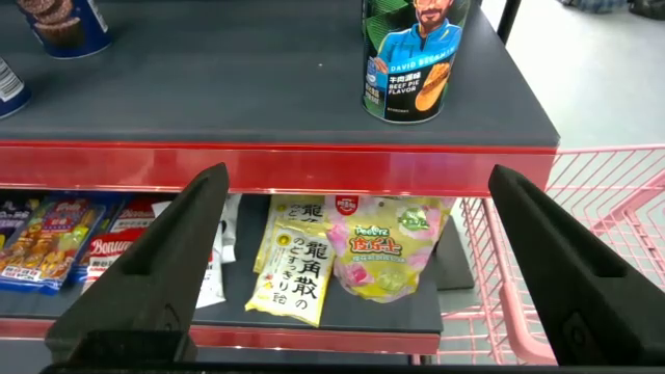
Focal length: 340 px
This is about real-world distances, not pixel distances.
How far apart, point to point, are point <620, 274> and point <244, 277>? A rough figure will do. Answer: around 606 millimetres
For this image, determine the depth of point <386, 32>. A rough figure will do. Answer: around 211 millimetres
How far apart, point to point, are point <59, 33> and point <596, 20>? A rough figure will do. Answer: around 3254 millimetres
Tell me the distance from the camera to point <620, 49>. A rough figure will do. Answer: around 2230 millimetres
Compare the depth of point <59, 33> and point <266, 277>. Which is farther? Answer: point <266, 277>
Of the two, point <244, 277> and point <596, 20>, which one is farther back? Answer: point <596, 20>
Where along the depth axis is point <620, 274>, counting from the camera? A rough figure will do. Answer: around 77 millimetres
